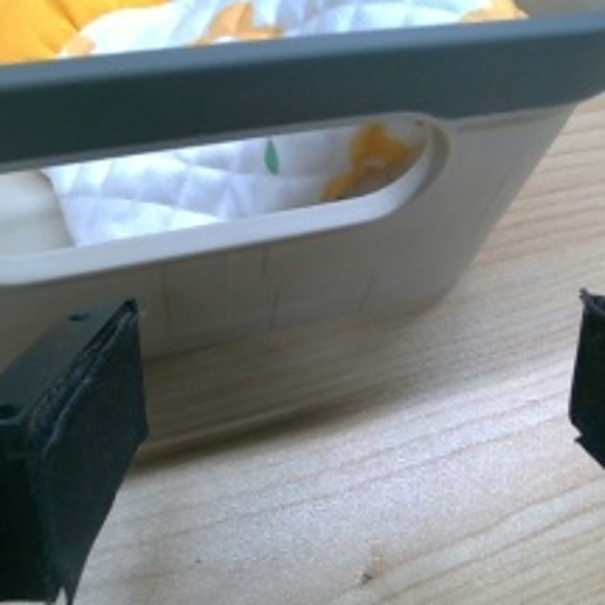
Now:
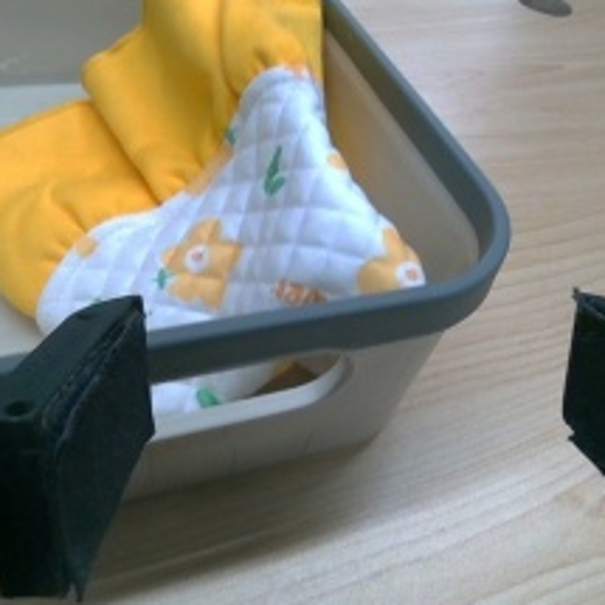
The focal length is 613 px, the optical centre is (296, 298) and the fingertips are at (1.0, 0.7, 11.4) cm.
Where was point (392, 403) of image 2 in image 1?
[478, 240]
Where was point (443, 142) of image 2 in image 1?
out of view
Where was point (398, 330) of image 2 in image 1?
[516, 93]
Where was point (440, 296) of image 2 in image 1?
[583, 32]
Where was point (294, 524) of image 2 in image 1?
[352, 392]
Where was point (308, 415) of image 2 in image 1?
[376, 237]
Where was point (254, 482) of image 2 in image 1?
[301, 342]
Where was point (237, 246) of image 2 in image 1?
[276, 30]
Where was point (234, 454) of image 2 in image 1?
[277, 300]
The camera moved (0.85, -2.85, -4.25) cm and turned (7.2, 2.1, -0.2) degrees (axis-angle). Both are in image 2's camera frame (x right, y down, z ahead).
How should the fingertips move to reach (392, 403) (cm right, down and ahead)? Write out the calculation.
In image 1: (478, 240)
Lens distortion: small
With the camera's turn undone = (478, 240) rotated by (-7.2, -2.1, 0.2) degrees = (453, 318)
Parallax in y = 318 - 403 = -85 px
Pixels from centre = 318 - 298 = 20 px
Depth = (focal length * move down - pixels from centre * move ahead) / parallax = (613 * (-2.85) - 20 * (-4.25)) / (-85) = (-1747.05 - (-85)) / (-85) = -1662.05 / (-85) = 19.6 cm
Right of the camera = (x - centre x) * depth / focal length = (392 - 296) * 19.6 / 613 = 3.1 cm
Down from the camera = (y - centre y) * depth / focal length = (403 - 298) * 19.6 / 613 = 3.4 cm
Offset = (right, down, depth) - fingertips = (3.1, 3.4, 19.6) - (1.0, 0.7, 11.4) = (2.1, 2.7, 8.2) cm
Is that point where the fingertips would close? no
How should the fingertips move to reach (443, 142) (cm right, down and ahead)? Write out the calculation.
In image 1: out of view, so can't triangulate
Estimated depth ≈ 18.9 cm
Right of the camera = (x - centre x) * depth / focal length = (443 - 296) * 18.9 / 613 = 4.5 cm
Down from the camera = (y - centre y) * depth / focal length = (142 - 298) * 18.9 / 613 = -4.8 cm
Offset = (right, down, depth) - fingertips = (4.5, -4.8, 18.9) - (1.0, 0.7, 11.4) = (3.5, -5.5, 7.5) cm
Is that point where the fingertips would close? no
